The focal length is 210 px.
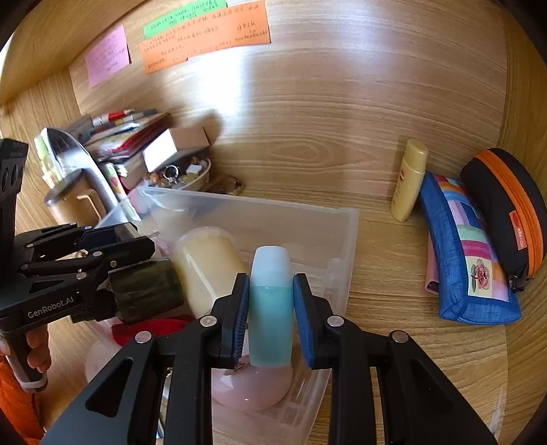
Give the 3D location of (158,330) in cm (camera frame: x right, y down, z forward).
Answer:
(-7.4, 7.0, 11.3)

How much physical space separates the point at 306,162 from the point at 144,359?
0.931 ft

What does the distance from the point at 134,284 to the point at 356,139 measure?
27.9cm

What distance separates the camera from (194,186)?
0.270 metres

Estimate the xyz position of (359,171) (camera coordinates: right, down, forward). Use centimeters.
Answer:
(11.8, -7.0, 27.4)

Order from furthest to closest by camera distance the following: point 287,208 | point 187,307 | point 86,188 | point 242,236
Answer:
point 86,188 > point 242,236 > point 287,208 > point 187,307

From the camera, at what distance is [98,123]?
258mm

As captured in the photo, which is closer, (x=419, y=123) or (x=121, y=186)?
(x=419, y=123)

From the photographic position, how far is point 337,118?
0.237 meters

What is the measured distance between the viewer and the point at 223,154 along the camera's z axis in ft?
1.035

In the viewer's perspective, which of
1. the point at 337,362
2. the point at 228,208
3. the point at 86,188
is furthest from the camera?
the point at 86,188

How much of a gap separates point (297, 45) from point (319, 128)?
0.111 meters

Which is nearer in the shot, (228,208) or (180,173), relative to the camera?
(228,208)

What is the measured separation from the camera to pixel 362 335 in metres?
0.068

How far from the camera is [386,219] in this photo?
0.843 ft

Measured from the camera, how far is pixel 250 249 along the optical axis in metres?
0.232

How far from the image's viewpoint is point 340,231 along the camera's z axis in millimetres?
171

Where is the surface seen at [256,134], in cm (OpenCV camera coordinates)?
(-2.3, -12.2, 28.1)

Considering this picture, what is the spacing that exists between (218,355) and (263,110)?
0.896 ft

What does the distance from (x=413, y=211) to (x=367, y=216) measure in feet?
0.254

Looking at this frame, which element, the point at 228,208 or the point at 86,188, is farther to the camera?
the point at 86,188

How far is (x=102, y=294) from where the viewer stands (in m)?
0.106

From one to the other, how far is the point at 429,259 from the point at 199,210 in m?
0.254
